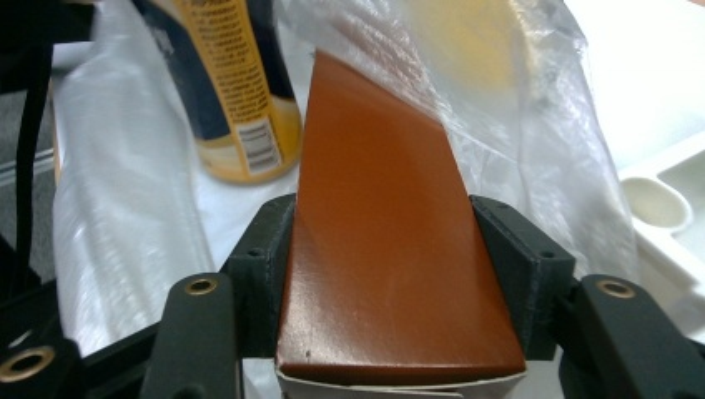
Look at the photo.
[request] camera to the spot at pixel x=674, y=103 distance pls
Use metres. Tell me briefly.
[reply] In camera coordinates, the spot at pixel x=674, y=103 has a depth of 0.230 metres.
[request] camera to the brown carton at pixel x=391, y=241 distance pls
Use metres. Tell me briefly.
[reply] In camera coordinates, the brown carton at pixel x=391, y=241 has a depth of 0.084 metres.
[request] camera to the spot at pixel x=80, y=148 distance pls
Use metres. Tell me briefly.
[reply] In camera coordinates, the spot at pixel x=80, y=148 has a depth of 0.211 metres.
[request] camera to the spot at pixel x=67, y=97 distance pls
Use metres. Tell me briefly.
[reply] In camera coordinates, the spot at pixel x=67, y=97 has a depth of 0.248 metres.
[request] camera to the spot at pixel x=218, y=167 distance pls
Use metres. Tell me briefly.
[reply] In camera coordinates, the spot at pixel x=218, y=167 has a depth of 0.180 metres.
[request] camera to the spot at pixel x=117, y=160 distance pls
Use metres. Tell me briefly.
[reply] In camera coordinates, the spot at pixel x=117, y=160 has a depth of 0.203 metres.
